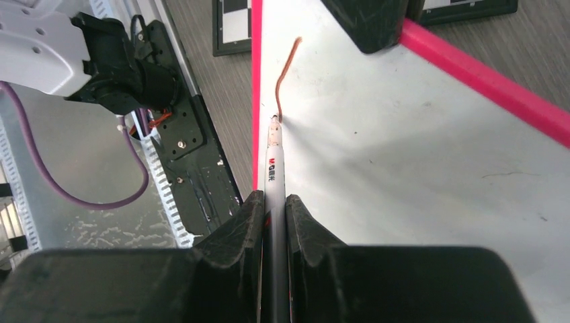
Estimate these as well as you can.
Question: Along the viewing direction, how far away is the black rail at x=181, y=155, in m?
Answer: It's 0.413m away.

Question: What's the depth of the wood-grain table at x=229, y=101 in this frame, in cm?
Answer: Somewhere near 38.9cm.

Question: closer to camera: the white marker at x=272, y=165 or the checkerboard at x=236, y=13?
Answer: The white marker, it seems.

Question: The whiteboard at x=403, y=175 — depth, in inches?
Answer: It's about 5.5in away.

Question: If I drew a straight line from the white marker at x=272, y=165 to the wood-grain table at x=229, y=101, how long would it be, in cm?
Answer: Close to 26.6cm.

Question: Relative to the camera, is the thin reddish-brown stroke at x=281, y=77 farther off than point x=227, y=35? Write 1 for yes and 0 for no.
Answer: 0

